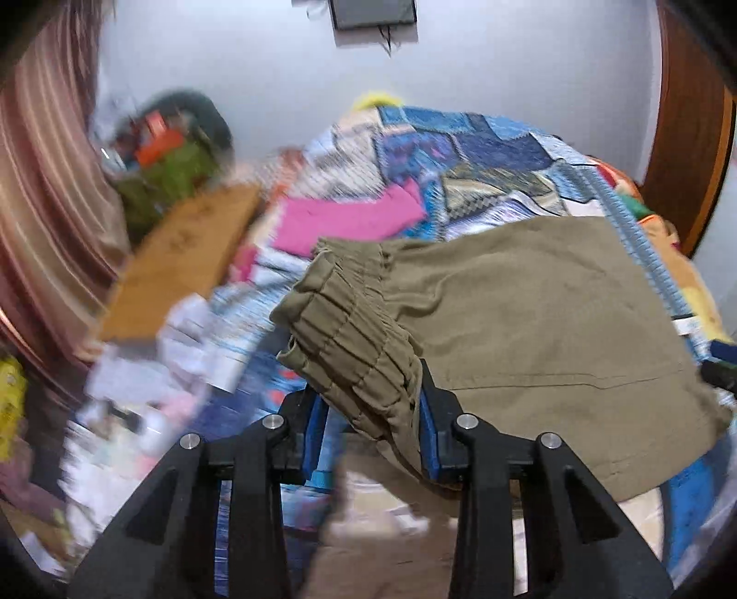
| larger camera distance pixel 212,243 or pixel 172,356 | pixel 212,243 |
| range offset pixel 341,57 behind pixel 378,249 | 834mm |
| viewer distance to pixel 172,377 | 370mm |
